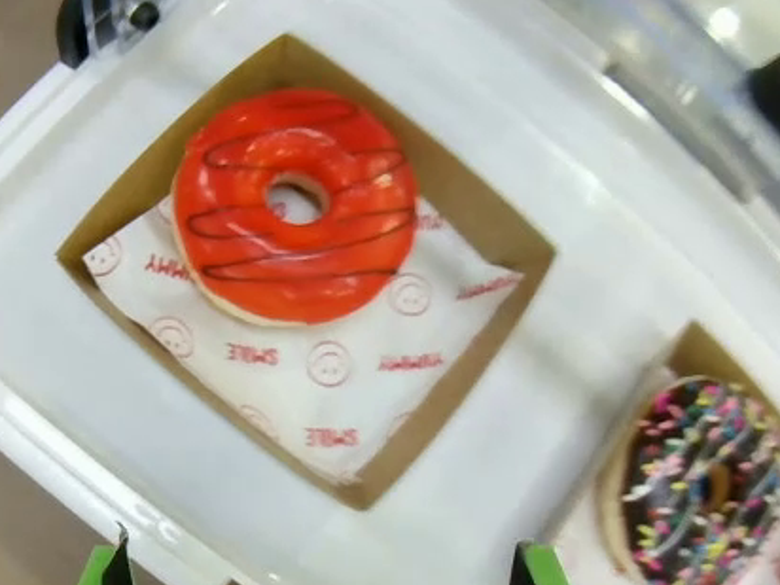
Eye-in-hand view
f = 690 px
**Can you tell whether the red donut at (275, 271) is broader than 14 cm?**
No

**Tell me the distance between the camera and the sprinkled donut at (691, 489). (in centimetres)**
24.7 cm

